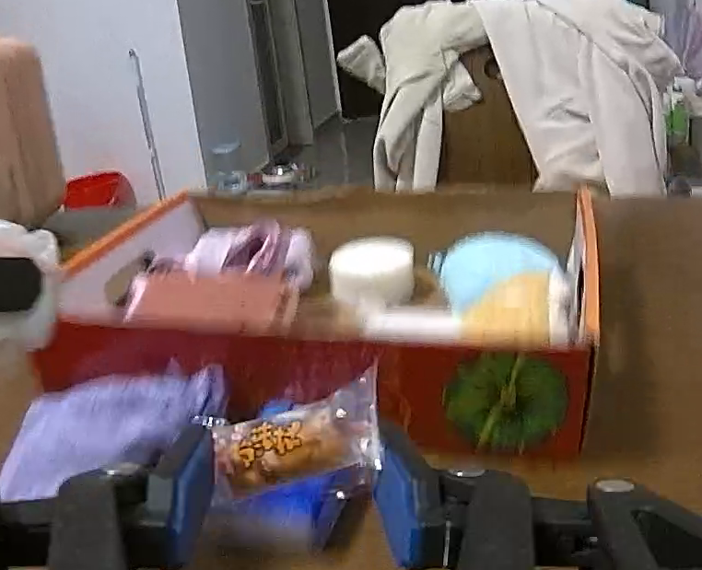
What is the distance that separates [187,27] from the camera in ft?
9.056

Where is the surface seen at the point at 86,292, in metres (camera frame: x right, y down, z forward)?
(-0.177, 0.005, 0.437)

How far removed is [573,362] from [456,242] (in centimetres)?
23.7

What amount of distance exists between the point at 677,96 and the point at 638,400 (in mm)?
1714

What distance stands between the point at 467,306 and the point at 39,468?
0.890ft

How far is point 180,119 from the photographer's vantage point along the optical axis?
2.882 m

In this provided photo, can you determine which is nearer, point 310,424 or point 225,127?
point 310,424

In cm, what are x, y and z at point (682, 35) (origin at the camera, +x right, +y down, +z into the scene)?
(120.2, -88.1, 214.0)

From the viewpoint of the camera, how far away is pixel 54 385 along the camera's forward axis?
39.0 cm

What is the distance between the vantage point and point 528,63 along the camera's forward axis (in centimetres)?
109.9

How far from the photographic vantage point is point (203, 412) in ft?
1.062

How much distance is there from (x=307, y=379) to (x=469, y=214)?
22.8cm

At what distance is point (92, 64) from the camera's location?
9.303 ft

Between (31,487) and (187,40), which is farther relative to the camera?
(187,40)

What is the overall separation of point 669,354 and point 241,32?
3.329 metres

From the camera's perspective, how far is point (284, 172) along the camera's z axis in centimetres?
339.4

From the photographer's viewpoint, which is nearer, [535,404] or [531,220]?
[535,404]

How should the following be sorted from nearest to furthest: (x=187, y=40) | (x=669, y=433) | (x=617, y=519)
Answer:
(x=617, y=519) < (x=669, y=433) < (x=187, y=40)

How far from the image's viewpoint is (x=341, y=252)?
50.0 centimetres

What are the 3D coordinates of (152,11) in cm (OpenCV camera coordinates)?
(-83.3, -117.5, 268.7)

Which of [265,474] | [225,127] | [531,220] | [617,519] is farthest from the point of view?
[225,127]

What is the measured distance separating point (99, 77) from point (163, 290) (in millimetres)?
2808

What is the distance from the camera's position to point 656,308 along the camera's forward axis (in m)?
0.444
